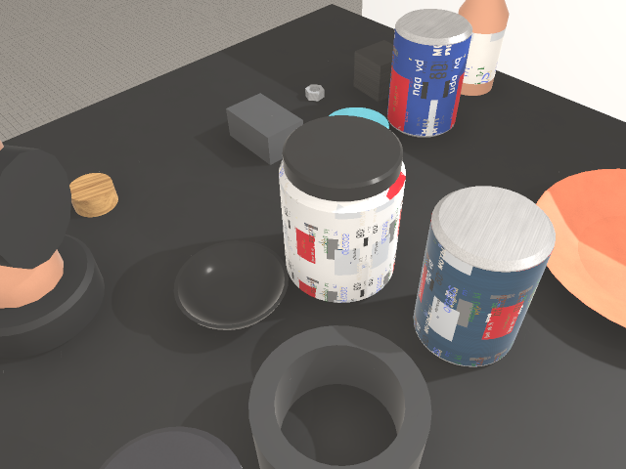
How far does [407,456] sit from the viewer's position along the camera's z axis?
11.63 inches

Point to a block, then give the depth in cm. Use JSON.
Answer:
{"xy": [262, 126], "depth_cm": 54.5}

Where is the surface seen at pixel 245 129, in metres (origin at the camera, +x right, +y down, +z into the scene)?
(-0.069, -0.107, 0.560)

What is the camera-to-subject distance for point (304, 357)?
345 millimetres

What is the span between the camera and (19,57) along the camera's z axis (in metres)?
2.16

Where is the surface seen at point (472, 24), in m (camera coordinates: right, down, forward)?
(0.171, -0.224, 0.585)

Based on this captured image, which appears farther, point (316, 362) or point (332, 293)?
point (332, 293)

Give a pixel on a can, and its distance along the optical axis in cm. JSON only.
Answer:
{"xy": [427, 71], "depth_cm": 52.6}

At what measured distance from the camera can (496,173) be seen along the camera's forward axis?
0.54 m

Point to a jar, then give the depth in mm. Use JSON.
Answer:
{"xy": [341, 206], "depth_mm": 356}

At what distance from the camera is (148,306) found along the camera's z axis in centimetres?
43.1

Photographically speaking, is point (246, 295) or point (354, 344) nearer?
point (354, 344)

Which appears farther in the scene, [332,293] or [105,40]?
[105,40]

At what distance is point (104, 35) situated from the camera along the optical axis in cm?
227.8

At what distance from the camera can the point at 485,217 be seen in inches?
13.23

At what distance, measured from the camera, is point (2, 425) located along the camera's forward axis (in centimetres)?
36.3

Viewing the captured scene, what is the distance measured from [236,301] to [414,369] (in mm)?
157

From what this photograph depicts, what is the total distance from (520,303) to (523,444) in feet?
0.30

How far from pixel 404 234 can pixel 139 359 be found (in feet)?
0.79

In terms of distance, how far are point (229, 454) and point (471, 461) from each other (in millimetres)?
183
